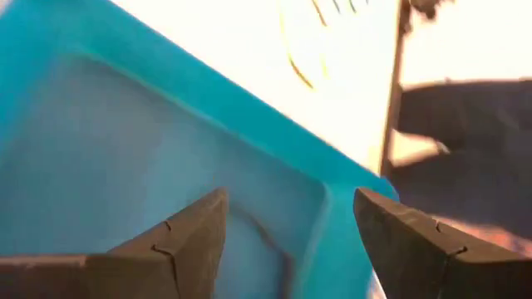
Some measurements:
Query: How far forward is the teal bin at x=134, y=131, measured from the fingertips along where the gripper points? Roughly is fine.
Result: 7 centimetres
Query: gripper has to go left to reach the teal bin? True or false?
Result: True
